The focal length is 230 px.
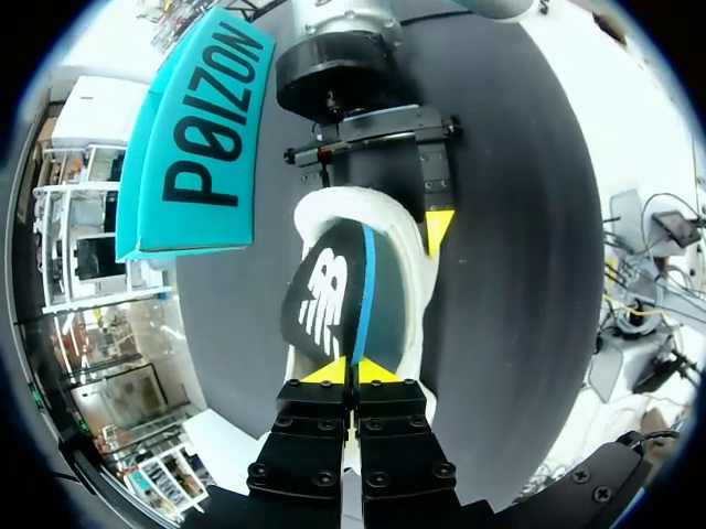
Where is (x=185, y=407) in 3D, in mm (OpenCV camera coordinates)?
(-2449, 1996, 2289)

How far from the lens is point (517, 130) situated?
0.14 metres

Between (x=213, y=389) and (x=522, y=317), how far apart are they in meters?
0.56

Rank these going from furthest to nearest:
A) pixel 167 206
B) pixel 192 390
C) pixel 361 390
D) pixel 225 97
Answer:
pixel 192 390 → pixel 225 97 → pixel 167 206 → pixel 361 390

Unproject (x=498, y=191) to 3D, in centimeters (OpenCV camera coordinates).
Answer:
(12.4, -6.8, 16.4)

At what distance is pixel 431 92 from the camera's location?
17.4 centimetres

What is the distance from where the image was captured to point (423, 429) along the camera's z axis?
6.5cm

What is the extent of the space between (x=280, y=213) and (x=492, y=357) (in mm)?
275

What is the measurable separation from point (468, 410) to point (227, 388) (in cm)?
41.7

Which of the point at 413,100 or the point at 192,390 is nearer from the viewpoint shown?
the point at 413,100

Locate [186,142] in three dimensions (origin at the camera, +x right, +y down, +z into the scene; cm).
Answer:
(-18.4, -14.1, 17.8)

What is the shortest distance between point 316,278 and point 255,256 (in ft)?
0.63

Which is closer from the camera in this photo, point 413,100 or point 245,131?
point 413,100

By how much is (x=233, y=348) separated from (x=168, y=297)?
282.5cm

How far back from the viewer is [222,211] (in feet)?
0.79

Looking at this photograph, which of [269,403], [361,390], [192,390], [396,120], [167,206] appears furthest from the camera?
[192,390]

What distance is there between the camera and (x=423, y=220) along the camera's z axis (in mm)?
195

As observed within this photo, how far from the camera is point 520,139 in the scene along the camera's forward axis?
0.15 metres

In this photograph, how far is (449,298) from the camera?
19.2 centimetres

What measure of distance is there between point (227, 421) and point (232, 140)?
56.0 centimetres

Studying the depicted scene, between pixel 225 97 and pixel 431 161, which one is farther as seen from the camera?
pixel 225 97

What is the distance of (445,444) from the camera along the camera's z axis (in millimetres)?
199

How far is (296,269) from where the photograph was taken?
25.9cm
